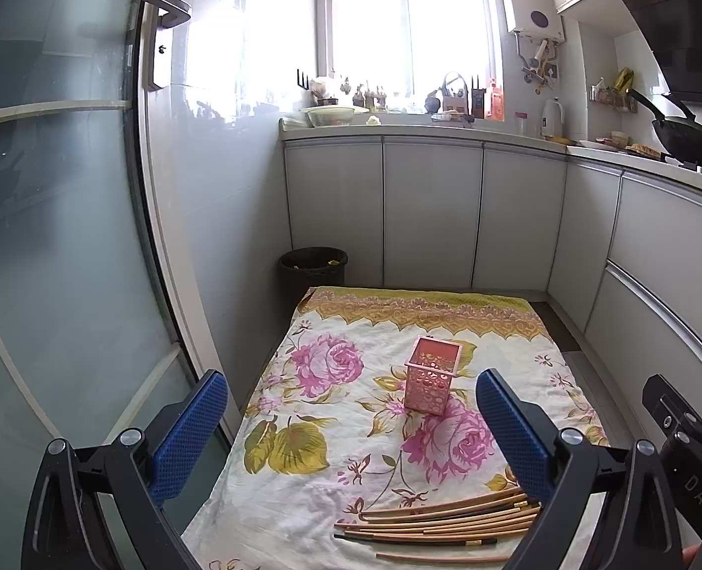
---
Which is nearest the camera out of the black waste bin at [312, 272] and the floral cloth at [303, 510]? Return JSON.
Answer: {"answer": "floral cloth"}
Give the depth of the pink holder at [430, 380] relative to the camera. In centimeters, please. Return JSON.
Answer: {"answer_cm": 43.1}
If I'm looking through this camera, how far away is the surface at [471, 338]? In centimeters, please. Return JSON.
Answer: {"answer_cm": 63.1}
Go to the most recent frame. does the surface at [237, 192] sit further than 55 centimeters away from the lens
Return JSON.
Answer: {"answer": true}
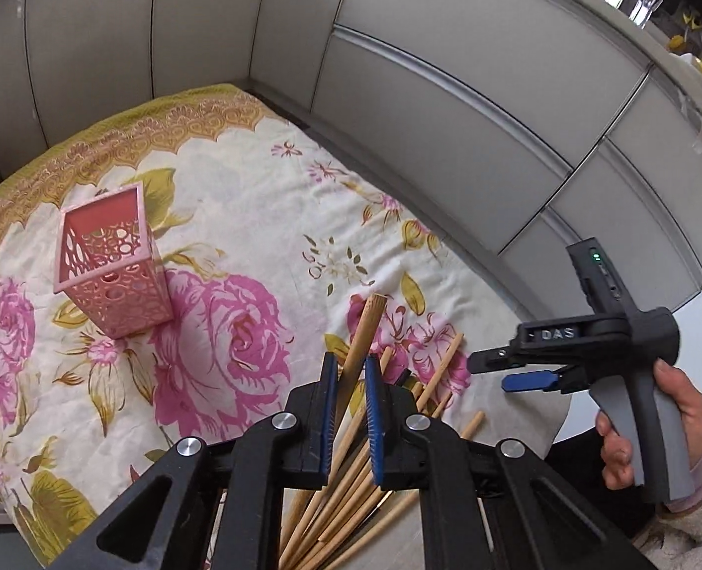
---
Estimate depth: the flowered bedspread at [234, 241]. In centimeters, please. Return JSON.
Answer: {"answer_cm": 29.9}
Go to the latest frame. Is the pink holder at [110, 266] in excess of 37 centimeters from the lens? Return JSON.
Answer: {"answer": false}
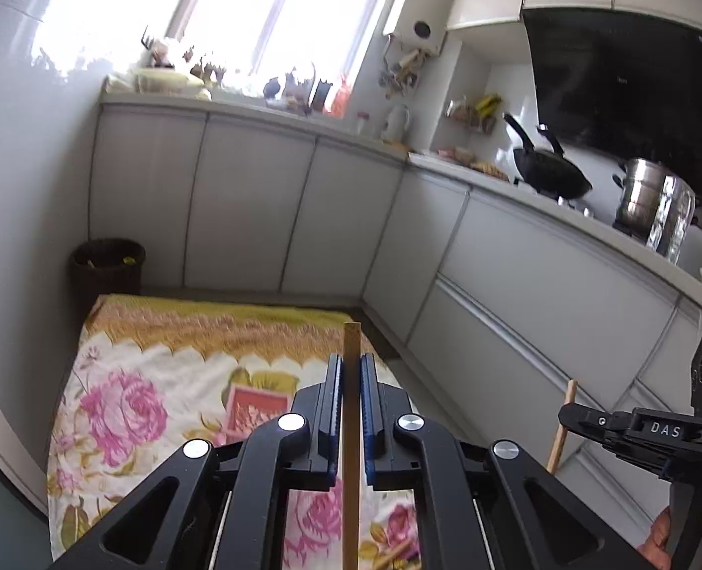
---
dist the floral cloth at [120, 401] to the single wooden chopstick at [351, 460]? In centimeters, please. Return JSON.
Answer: {"answer_cm": 41.5}
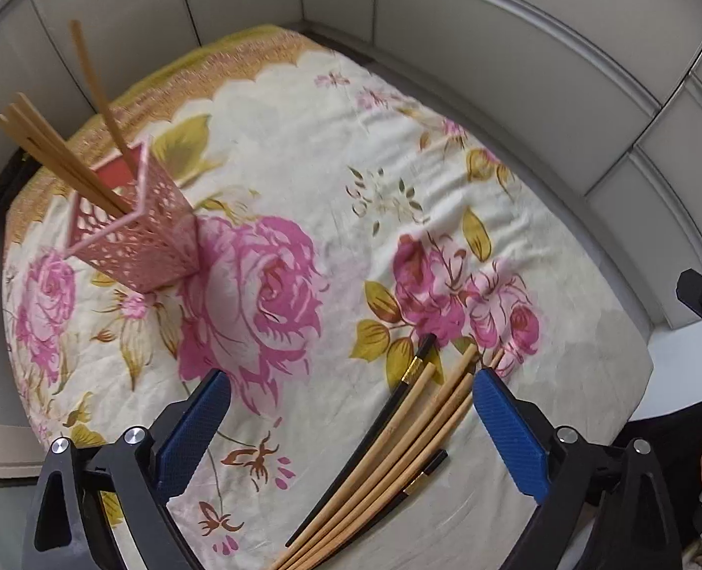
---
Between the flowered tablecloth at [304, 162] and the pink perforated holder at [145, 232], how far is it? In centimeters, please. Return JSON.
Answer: {"answer_cm": 16.5}
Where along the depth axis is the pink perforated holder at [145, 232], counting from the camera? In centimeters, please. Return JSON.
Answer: {"answer_cm": 16.5}
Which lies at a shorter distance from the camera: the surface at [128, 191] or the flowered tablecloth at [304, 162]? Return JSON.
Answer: {"answer": "surface at [128, 191]"}
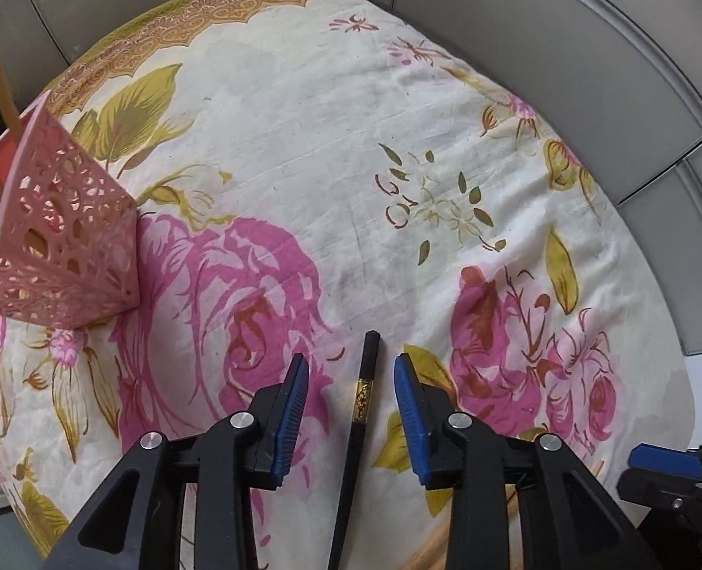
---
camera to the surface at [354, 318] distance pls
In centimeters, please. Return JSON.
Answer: {"answer_cm": 14.1}
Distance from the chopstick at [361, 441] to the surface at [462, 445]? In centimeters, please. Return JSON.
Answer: {"answer_cm": 6.7}
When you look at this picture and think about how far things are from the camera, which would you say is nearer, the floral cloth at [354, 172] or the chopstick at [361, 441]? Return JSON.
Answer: {"answer": "chopstick"}
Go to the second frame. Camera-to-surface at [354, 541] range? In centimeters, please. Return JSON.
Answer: {"answer_cm": 17.8}
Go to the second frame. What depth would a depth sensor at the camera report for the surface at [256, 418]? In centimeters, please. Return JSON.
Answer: {"answer_cm": 21.8}
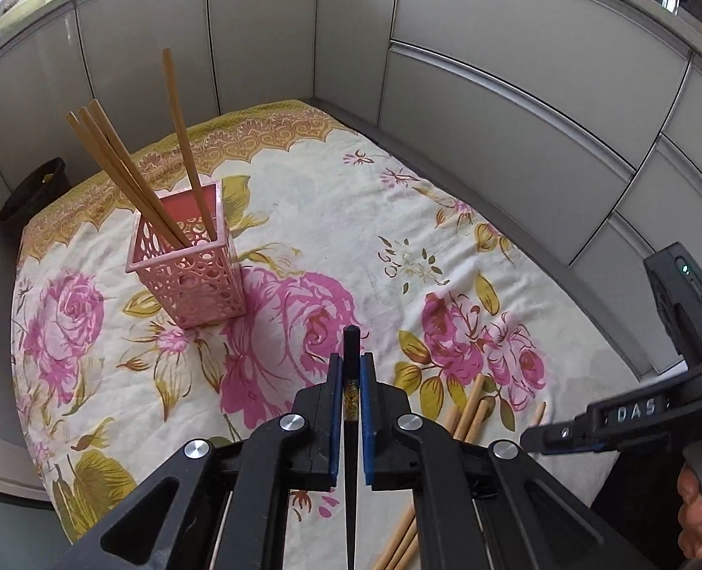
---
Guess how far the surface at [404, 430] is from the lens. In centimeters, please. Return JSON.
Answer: {"answer_cm": 7.5}
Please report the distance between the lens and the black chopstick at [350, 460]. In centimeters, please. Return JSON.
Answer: {"answer_cm": 11.4}
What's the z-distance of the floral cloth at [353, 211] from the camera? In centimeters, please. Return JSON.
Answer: {"answer_cm": 35.6}
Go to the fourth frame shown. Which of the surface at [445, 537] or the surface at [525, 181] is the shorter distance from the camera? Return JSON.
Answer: {"answer": "surface at [445, 537]"}
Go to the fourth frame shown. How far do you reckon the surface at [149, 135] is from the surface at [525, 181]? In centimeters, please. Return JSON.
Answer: {"answer_cm": 79.4}
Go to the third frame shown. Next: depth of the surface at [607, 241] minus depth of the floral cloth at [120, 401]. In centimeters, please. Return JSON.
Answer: {"answer_cm": 18.2}
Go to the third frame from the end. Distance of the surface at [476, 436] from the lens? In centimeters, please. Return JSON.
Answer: {"answer_cm": 19.4}
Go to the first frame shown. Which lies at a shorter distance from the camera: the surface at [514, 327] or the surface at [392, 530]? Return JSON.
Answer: {"answer": "surface at [392, 530]"}
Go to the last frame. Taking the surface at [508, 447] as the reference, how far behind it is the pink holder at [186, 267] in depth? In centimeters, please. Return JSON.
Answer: {"answer_cm": 13.0}
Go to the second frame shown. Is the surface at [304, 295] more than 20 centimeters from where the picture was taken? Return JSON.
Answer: {"answer": true}
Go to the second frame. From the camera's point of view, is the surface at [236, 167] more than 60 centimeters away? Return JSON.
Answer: {"answer": false}
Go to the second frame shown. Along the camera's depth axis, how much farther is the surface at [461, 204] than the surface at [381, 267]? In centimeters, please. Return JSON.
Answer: {"answer_cm": 41.2}
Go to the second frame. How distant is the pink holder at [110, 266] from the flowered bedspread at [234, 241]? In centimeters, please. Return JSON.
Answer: {"answer_cm": 15.8}
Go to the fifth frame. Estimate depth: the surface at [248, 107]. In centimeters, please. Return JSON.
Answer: {"answer_cm": 17.2}
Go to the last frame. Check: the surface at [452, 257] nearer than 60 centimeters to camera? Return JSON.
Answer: {"answer": true}
